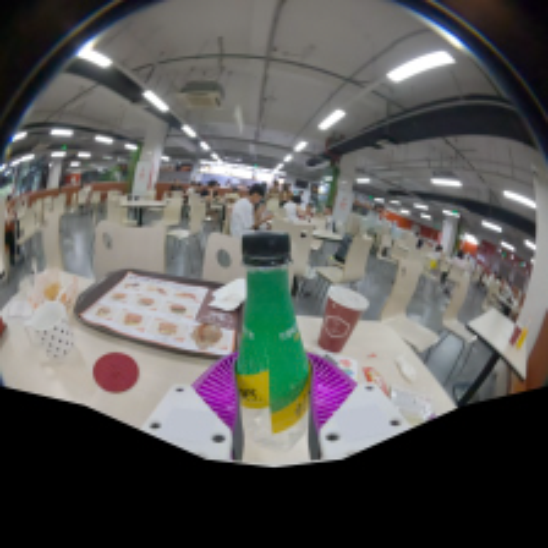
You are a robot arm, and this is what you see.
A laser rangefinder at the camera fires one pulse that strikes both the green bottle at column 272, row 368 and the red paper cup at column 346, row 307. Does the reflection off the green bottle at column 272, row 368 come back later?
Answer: no
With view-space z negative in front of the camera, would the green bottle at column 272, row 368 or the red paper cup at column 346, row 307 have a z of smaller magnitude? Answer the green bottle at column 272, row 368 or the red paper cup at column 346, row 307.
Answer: the green bottle
